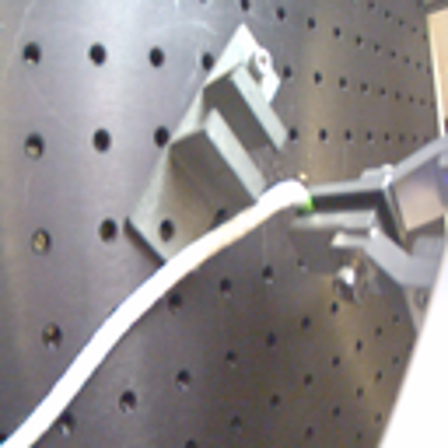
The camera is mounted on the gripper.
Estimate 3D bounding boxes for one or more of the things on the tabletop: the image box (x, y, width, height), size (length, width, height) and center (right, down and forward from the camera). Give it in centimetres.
gray plastic bracket: [130, 24, 157, 235], [8.3, 3.4, 2.8], [0.4, -2.4, 13.7] cm

